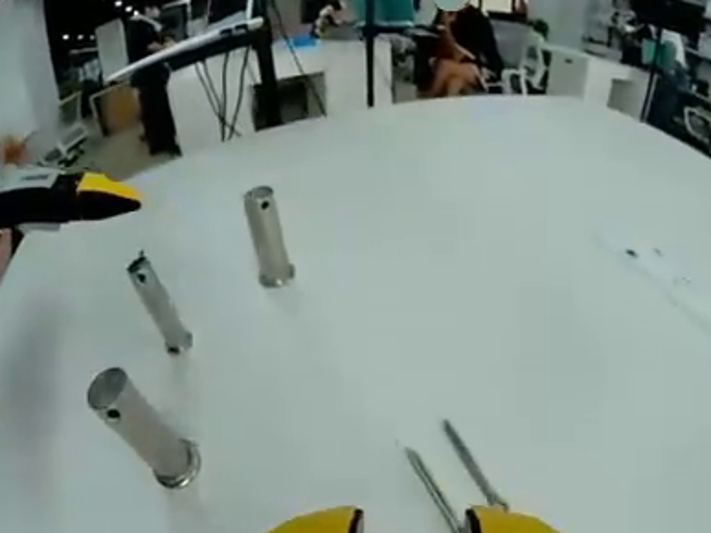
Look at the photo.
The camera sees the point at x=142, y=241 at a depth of 330mm.
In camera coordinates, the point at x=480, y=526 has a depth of 79mm.
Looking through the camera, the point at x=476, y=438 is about 155mm away.
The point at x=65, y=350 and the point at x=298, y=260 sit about 191mm from each other.
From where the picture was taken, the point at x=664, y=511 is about 107mm away.
